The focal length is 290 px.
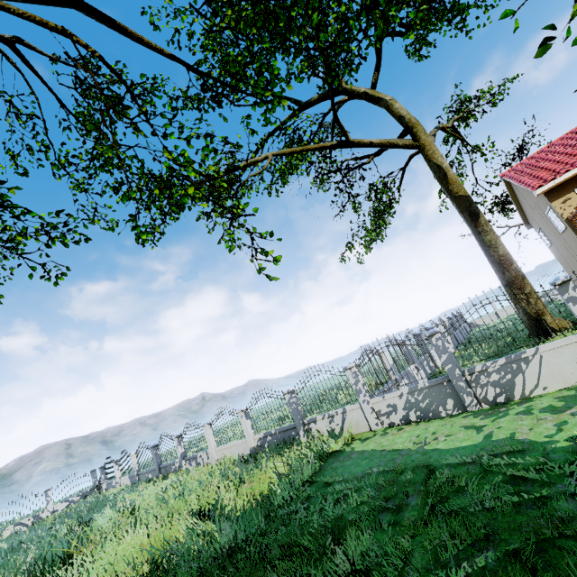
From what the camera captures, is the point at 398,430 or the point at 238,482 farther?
the point at 238,482

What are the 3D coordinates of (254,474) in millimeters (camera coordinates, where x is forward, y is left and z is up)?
(9508, 1114, -6136)

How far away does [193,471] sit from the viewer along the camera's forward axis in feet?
48.0

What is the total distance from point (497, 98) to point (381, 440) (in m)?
29.1

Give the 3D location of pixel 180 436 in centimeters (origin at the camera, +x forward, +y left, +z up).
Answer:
(1731, 647, -890)

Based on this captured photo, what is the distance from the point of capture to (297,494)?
7.09m

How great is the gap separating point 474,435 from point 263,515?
511cm

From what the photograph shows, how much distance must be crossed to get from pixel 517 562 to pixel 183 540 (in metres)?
6.62

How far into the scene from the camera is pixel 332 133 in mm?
27969

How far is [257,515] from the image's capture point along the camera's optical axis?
667 cm

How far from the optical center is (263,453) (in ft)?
40.5

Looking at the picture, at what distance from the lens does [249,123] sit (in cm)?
1223

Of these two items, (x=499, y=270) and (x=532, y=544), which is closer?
(x=532, y=544)

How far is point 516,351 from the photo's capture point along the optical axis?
12.7 m

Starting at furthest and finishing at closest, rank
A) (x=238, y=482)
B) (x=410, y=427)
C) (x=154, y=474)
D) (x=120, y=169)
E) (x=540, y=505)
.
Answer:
(x=154, y=474)
(x=120, y=169)
(x=238, y=482)
(x=410, y=427)
(x=540, y=505)

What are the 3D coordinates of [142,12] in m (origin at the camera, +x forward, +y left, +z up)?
(15.86, 8.00, 15.19)

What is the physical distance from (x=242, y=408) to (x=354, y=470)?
311 inches

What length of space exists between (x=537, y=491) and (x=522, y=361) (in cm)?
474

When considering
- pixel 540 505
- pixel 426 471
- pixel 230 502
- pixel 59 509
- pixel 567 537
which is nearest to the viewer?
pixel 567 537

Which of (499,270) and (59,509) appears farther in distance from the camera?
(59,509)

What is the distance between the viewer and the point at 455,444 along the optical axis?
6238mm

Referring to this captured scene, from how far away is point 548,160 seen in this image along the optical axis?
16.4 m

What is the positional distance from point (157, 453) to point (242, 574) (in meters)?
17.9
